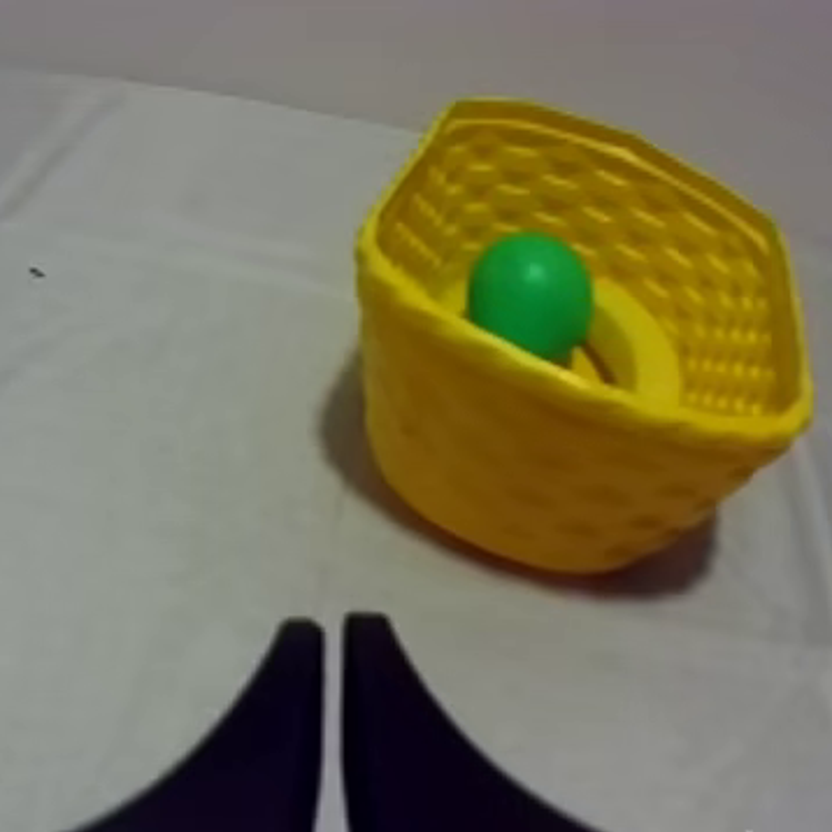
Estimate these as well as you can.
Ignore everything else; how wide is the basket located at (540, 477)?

16.2 centimeters.

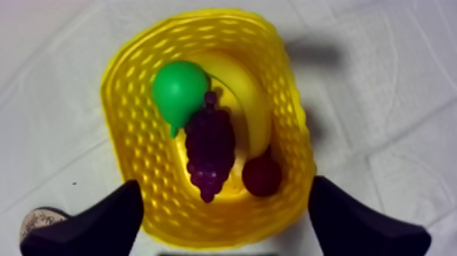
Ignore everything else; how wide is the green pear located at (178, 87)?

6.6 centimeters.

